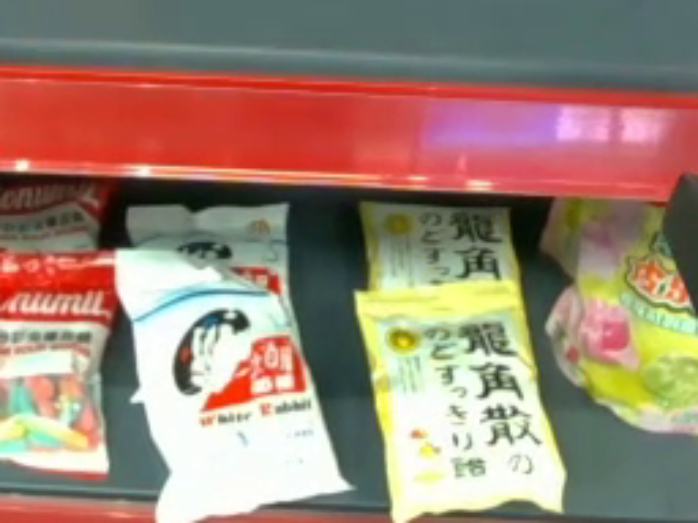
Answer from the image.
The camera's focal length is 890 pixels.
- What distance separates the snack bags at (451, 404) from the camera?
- about 62.0 centimeters
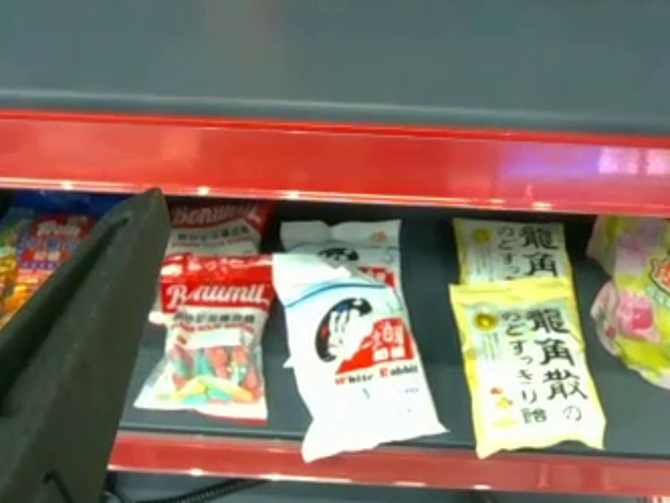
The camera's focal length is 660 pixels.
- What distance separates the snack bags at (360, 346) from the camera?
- about 59.4 centimeters
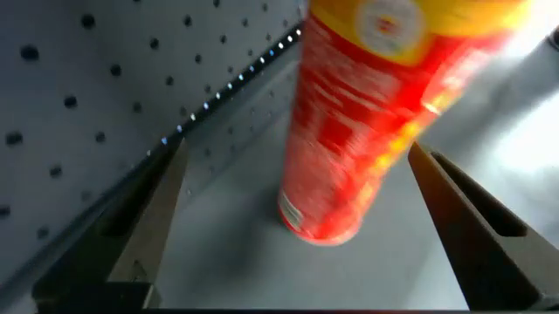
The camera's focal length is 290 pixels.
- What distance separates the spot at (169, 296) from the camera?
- about 19.0 centimeters
